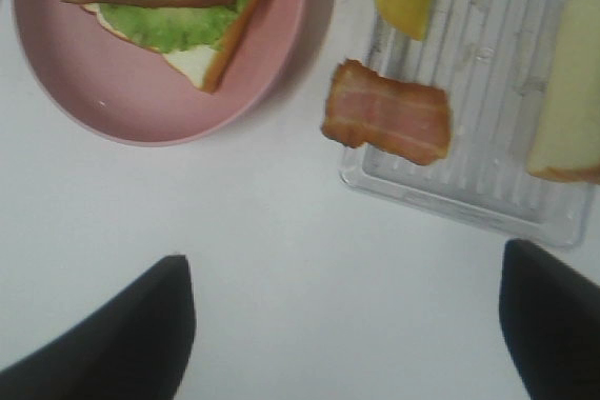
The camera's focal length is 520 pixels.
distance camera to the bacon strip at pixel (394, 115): 12.6 in
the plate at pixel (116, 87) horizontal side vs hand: left
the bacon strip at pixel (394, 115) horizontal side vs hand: right
